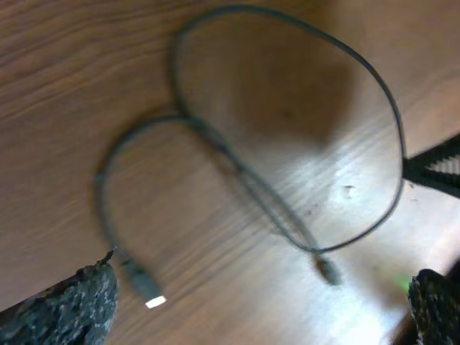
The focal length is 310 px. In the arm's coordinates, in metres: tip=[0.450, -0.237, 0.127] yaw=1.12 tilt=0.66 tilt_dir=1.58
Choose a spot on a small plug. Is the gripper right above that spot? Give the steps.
Small plug: pixel (143, 284)
Going straight down, the gripper lands at: (152, 192)
Gap right in the image ≈ -0.010 m
Gap up in the image ≈ -0.064 m
Image right, in the arm's axes = (cos(yaw), sin(yaw)) = (cos(1.12), sin(1.12)) = (0.436, 0.900)
Image up, in the arm's axes = (-sin(yaw), cos(yaw)) = (-0.900, 0.436)
Move = gap right * image right + gap up * image up = -0.010 * (0.436, 0.900) + (-0.064) * (-0.900, 0.436) = (0.053, -0.037) m
Target = tip + move = (0.450, -0.237) + (0.053, -0.037) = (0.503, -0.274) m
Length of the move = sqrt(0.053^2 + (-0.037)^2) = 0.065 m
Lined up (within 0.02 m)? 0.065 >= 0.02, so no
